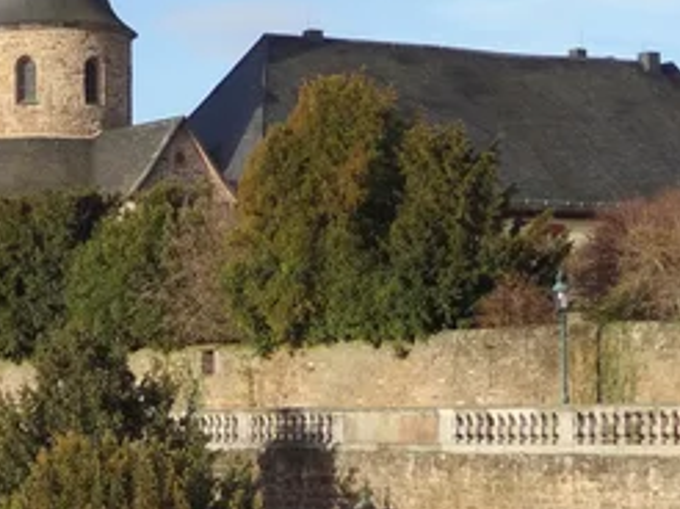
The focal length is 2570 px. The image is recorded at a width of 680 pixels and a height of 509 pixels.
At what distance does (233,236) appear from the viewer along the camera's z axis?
124ft

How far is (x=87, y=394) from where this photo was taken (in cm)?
2728

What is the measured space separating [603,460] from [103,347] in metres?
5.89

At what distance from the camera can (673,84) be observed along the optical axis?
195 ft

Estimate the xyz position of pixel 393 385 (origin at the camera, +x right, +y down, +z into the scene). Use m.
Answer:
(0.71, 1.75, 34.50)

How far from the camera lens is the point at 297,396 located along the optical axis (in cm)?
3620

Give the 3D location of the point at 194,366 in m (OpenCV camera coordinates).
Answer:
(-2.13, 1.65, 37.82)

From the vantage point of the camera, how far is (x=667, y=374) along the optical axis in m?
31.2

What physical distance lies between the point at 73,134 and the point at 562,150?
10395 millimetres

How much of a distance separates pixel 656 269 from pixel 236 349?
6.11 metres

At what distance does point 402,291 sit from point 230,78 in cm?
2122

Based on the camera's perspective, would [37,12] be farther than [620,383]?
Yes

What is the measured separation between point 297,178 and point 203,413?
22.0 ft

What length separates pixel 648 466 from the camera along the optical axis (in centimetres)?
2497

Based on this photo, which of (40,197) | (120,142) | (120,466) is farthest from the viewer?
(120,142)

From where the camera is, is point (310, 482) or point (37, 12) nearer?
point (310, 482)

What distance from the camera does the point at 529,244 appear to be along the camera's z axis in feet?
117

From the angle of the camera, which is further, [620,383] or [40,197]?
[40,197]

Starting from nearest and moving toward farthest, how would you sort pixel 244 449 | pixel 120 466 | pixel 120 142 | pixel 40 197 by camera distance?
pixel 120 466
pixel 244 449
pixel 40 197
pixel 120 142

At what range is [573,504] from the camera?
2569 cm

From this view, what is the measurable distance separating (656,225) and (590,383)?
1061cm

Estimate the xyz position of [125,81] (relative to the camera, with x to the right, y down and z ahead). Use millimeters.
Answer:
(-4643, -3749, 55610)

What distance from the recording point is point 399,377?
113 ft
